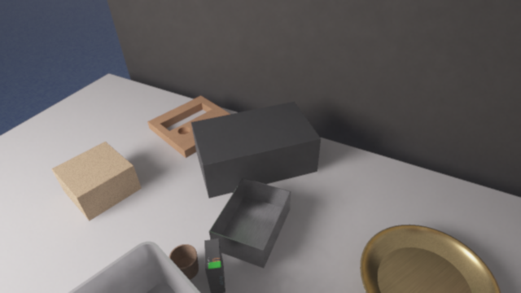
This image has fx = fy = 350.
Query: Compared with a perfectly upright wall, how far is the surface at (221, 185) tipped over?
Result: About 0°
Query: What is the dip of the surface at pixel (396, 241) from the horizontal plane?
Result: About 30°
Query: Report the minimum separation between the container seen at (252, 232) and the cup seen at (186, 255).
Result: About 32 millimetres
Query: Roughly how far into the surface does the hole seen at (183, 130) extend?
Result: About 14 millimetres
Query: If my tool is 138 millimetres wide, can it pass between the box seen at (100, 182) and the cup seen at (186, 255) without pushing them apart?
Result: Yes
